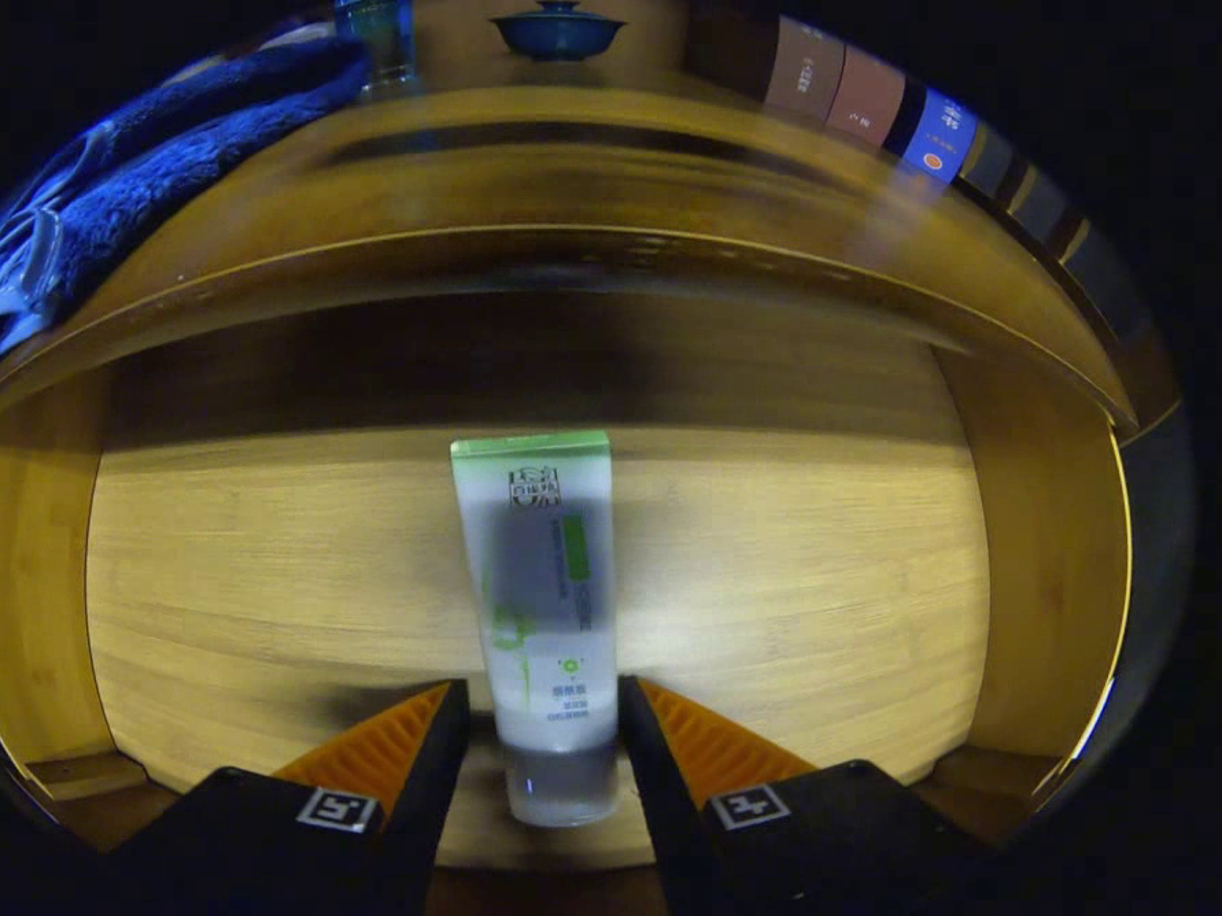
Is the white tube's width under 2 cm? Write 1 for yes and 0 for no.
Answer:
0
